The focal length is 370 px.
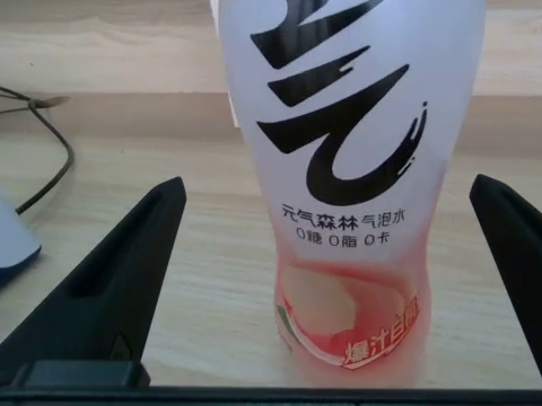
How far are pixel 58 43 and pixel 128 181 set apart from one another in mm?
323

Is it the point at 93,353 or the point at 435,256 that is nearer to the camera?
the point at 93,353

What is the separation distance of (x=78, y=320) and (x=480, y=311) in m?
0.180

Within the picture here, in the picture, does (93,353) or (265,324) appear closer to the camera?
(93,353)

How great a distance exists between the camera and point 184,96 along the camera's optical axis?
1.618 feet

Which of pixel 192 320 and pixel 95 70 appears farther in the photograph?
pixel 95 70

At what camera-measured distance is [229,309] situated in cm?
20.4

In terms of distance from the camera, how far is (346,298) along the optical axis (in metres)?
0.117

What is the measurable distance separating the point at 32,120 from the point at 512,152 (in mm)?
553

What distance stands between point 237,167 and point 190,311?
151 mm

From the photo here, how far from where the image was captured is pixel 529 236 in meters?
0.086

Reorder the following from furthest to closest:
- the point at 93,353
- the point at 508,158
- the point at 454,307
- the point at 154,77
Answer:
the point at 154,77 → the point at 508,158 → the point at 454,307 → the point at 93,353

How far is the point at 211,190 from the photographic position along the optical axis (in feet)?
0.999

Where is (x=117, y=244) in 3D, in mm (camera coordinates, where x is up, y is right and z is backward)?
(-10, -37, -92)

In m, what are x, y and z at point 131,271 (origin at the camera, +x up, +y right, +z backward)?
(-0.015, -0.031, -0.085)

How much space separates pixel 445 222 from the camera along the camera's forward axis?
0.231 meters

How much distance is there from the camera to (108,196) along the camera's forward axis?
1.051 feet

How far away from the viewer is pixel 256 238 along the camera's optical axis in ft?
0.812

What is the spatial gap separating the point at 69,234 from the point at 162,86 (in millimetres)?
290

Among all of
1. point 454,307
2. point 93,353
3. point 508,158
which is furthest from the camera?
point 508,158

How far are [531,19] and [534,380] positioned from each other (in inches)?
12.26

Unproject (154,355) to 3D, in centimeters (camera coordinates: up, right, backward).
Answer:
(-7.6, -5.8, -18.8)

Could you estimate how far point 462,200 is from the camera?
0.246 m
